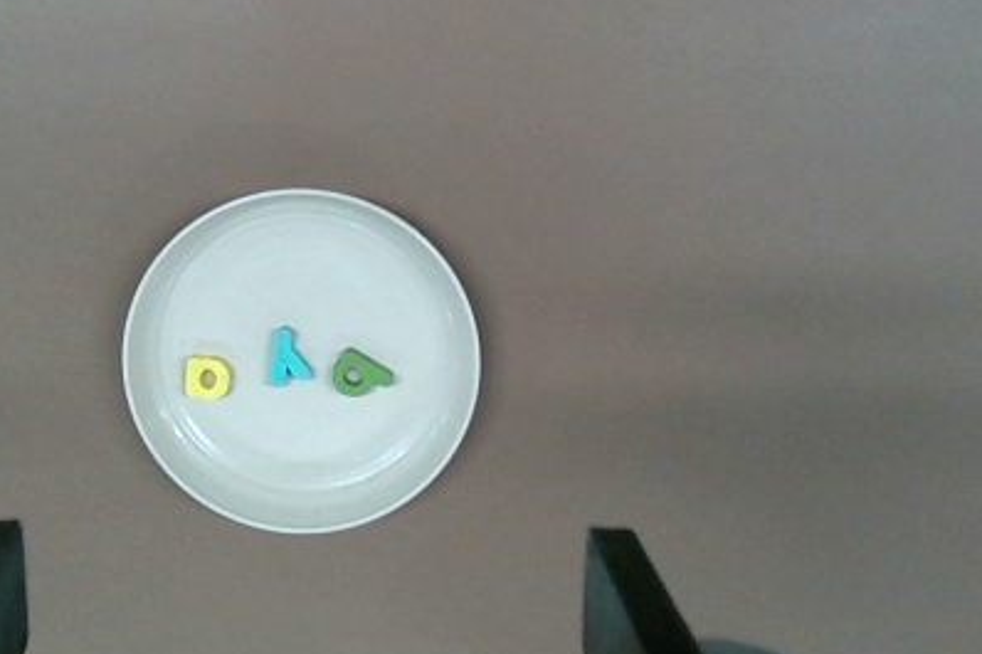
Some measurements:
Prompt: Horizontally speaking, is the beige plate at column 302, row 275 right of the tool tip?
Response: no

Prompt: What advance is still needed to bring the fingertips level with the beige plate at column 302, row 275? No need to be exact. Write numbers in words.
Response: thirty-eight centimetres

